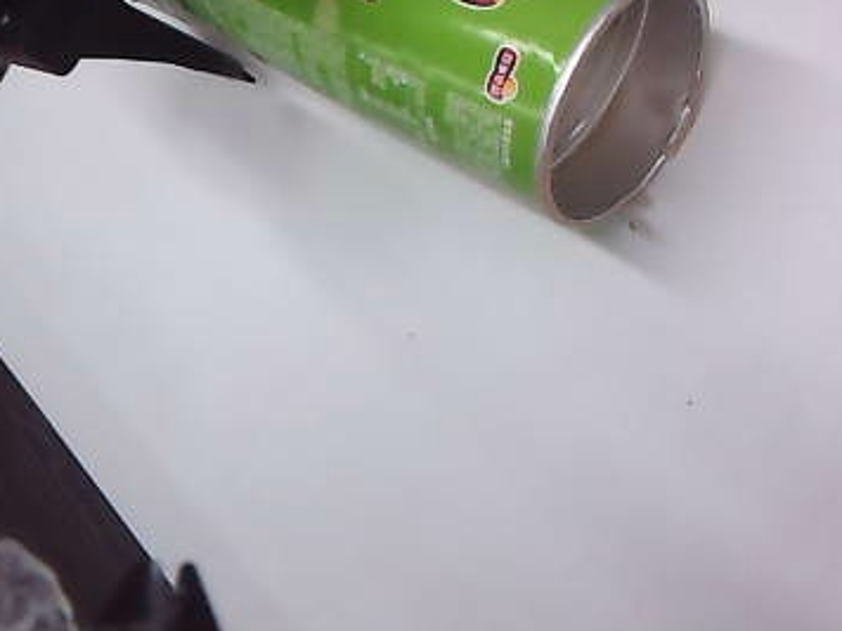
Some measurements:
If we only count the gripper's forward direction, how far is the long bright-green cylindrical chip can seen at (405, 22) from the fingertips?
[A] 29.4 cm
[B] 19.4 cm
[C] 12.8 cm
B
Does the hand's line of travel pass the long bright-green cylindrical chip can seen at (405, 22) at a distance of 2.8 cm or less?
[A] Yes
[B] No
B
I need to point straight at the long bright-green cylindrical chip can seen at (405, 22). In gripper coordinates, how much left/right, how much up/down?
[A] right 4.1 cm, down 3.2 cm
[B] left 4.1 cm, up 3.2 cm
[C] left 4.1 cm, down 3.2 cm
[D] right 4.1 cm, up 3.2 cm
A
